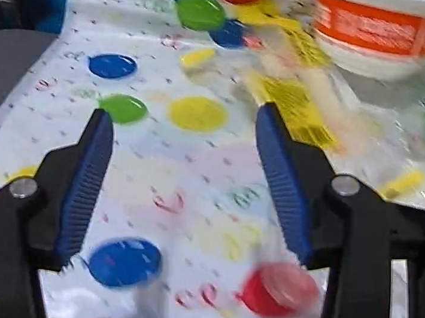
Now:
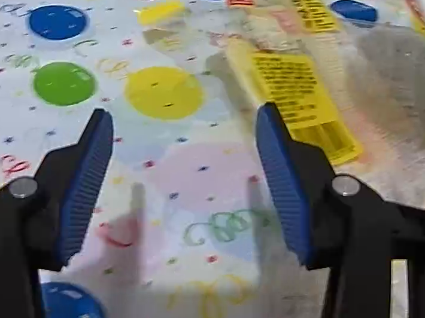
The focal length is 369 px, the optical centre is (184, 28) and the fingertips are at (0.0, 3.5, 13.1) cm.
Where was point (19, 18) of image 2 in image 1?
[81, 63]
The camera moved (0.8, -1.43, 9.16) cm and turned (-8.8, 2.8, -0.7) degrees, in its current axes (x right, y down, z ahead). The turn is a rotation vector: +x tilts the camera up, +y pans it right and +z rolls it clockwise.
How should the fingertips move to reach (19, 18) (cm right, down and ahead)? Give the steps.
Match in image 1: (81, 63)
Lens distortion: too large to triangulate
Depth ~ 27.8 cm
Right of the camera ~ -13.4 cm
Down from the camera ~ -0.8 cm
Offset = (right, down, depth) - fingertips = (-13.4, -0.8, 27.8) - (0.0, 3.5, 13.1) = (-13.4, -4.3, 14.7) cm
Between the fingers? no
